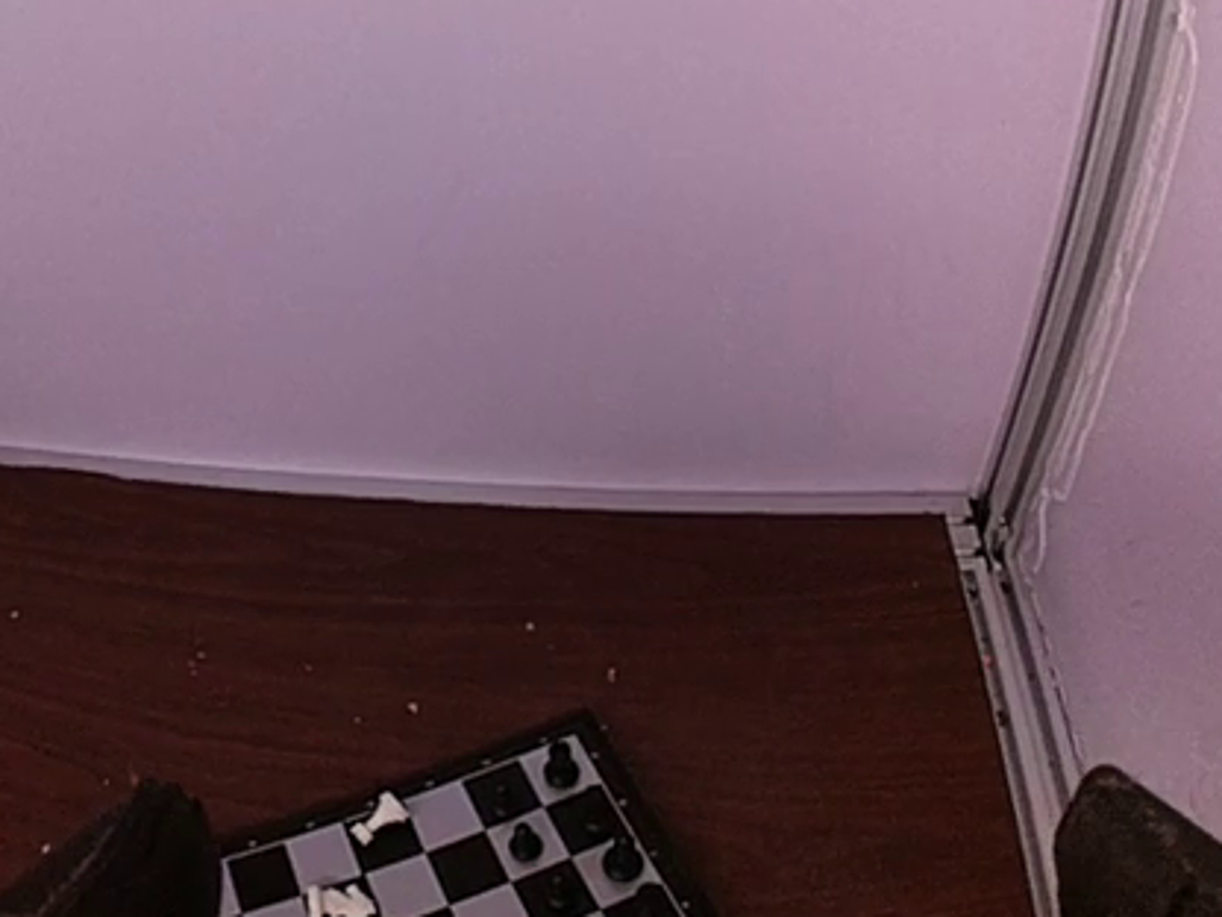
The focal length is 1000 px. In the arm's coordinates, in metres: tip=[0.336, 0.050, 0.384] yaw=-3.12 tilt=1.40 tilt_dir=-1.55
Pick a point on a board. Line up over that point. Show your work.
Board: at (442, 877)
Where the gripper would land: below the picture
Offset right in the picture ~ -0.086 m
Offset up in the picture ~ 0.156 m
Picture right, in the arm's axes = (cos(yaw), sin(yaw)) = (cos(-3.12), sin(-3.12)) = (-1.000, -0.022)
Picture up, in the arm's axes = (-sin(yaw), cos(yaw)) = (0.022, -1.000)
Move = offset right * picture right + offset up * picture up = -0.086 * (-1.000, -0.022) + 0.156 * (0.022, -1.000) = (0.089, -0.154) m
New position = tip + move = (0.336, 0.050) + (0.089, -0.154) = (0.425, -0.104) m
Length of the move = sqrt(0.089**2 + (-0.154)**2) = 0.178 m
Lined up before the move (within 0.02 m)? 0.178 >= 0.02, so no
